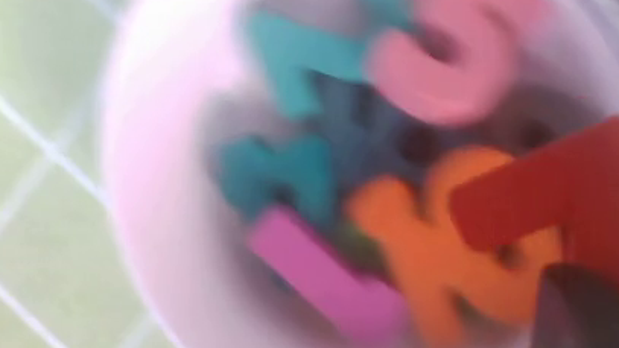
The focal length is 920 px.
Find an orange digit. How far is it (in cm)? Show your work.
Position in the image: (452, 269)
Endpoints: (428, 180), (515, 325)
Span in the image = sqrt((515 - 428)^2 + (325 - 180)^2) = 169 px
Real span: about 3.7 cm
Depth = focal length * real span / span in the image = 920 * 3.7 / 169 = 20.1 cm
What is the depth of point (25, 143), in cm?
24.9
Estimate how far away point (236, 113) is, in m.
0.232
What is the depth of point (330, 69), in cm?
21.8
